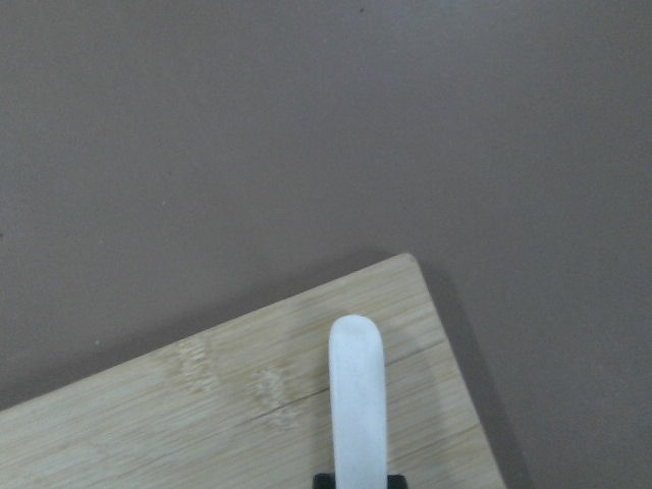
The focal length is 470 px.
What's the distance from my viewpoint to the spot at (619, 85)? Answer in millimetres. approximately 196 millimetres
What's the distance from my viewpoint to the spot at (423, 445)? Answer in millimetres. approximately 163 millimetres
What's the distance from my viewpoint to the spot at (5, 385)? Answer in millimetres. approximately 176 millimetres
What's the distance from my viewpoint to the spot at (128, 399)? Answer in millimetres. approximately 161 millimetres
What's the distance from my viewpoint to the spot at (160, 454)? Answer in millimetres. approximately 159 millimetres
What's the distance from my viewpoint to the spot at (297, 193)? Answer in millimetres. approximately 187 millimetres
